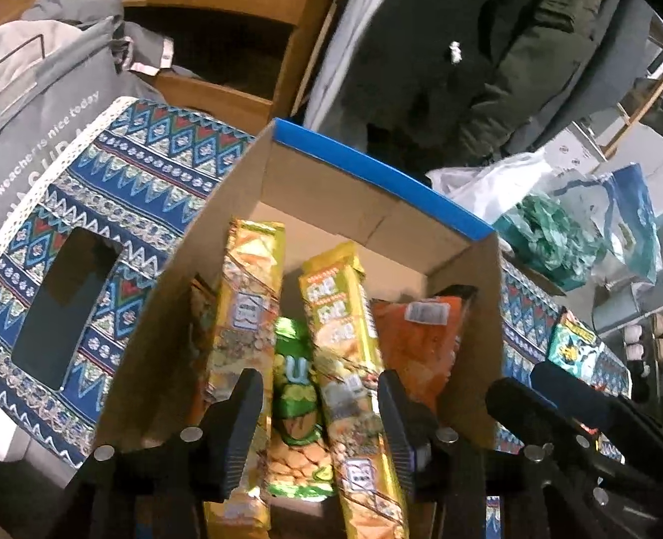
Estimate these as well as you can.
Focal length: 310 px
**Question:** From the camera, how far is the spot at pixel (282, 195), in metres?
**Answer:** The camera is 0.305 metres from the spot at pixel (282, 195).

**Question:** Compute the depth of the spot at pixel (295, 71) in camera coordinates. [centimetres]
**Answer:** Close to 57.4 centimetres.

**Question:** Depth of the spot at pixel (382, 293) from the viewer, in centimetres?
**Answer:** Around 31.7 centimetres.

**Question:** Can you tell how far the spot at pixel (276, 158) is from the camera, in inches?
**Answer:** Roughly 10.5 inches.

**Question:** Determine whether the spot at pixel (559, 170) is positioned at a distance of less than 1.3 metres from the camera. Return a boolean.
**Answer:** true

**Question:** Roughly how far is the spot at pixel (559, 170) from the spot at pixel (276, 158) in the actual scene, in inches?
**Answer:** Roughly 25.3 inches in a straight line.

